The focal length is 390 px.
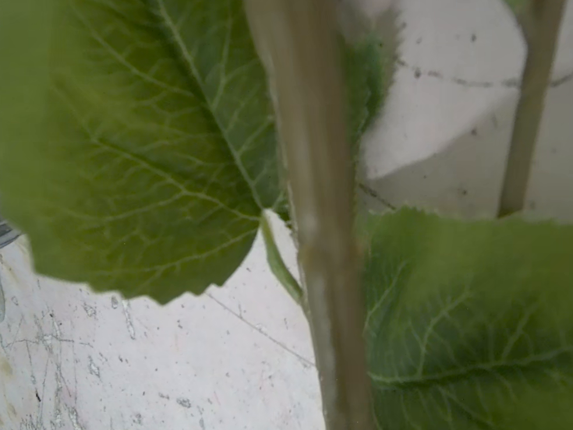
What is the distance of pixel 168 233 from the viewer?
8.5 centimetres

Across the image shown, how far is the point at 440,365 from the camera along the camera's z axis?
0.071 metres

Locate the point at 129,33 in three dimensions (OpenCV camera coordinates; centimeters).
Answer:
(-2.9, -3.2, 8.3)

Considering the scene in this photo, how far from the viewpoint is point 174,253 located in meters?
0.085

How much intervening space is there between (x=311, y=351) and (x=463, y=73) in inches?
3.47

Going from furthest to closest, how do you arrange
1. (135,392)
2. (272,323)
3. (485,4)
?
(135,392) → (272,323) → (485,4)

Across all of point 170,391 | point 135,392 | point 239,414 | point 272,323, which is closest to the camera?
point 272,323

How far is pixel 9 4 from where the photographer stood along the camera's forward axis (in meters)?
0.084

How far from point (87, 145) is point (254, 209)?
0.113ft

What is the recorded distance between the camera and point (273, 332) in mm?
136

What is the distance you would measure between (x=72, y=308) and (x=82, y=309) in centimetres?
1.3

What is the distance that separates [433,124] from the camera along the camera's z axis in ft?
0.276

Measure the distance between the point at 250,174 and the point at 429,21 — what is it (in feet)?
0.163

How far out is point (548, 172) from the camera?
0.070 metres

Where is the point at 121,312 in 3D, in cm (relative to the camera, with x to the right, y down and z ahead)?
(-7.9, 4.6, 21.1)

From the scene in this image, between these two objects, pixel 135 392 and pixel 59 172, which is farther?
pixel 135 392

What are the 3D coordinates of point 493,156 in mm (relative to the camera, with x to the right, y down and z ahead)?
(44, -12, 76)

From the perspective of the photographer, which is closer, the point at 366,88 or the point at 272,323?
the point at 366,88

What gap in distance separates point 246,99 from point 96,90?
2.7 centimetres

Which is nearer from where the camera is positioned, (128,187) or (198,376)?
(128,187)

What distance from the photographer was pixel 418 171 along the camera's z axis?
89 mm

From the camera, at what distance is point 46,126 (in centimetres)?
8.0

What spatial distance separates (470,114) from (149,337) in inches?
6.81
